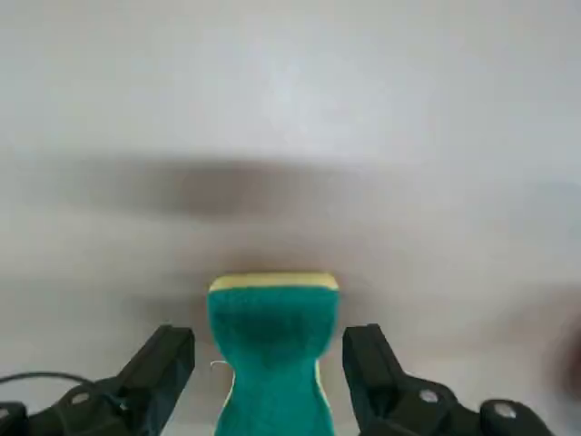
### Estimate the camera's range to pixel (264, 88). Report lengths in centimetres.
roughly 19.0 centimetres

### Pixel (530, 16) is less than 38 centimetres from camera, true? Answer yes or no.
yes

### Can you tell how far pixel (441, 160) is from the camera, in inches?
roughly 8.1 inches

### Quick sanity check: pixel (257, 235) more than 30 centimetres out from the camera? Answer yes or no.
no

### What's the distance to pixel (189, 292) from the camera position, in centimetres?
roughly 20.9 centimetres

